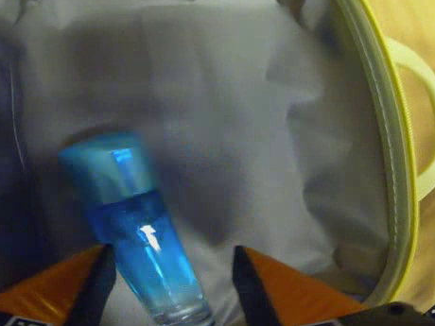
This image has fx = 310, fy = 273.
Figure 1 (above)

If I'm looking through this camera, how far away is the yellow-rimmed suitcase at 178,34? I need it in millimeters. 174 mm
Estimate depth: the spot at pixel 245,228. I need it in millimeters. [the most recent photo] 193 mm
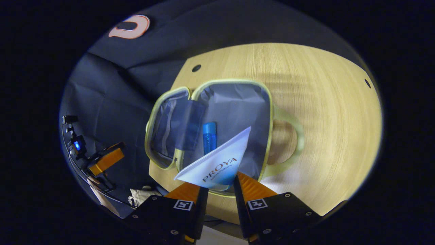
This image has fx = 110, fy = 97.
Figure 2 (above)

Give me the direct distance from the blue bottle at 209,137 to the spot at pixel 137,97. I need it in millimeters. 677 mm
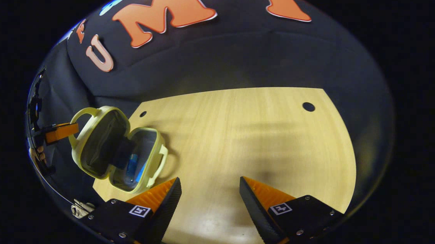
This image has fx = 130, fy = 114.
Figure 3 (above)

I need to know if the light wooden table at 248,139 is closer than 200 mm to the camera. no
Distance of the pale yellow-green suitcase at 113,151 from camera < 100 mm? no
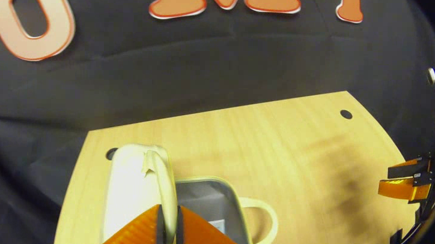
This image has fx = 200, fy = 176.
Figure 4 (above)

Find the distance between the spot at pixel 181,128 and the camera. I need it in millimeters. 675 mm
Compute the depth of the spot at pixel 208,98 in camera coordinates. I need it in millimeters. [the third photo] 576 mm
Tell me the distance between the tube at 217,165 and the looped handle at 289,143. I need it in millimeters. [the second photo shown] 219 mm
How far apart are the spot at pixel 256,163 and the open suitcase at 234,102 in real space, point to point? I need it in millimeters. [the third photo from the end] 201 mm
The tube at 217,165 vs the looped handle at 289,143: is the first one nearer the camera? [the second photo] yes
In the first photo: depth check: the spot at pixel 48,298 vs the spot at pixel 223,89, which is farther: the spot at pixel 223,89
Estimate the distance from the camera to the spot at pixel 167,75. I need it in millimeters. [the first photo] 173 mm
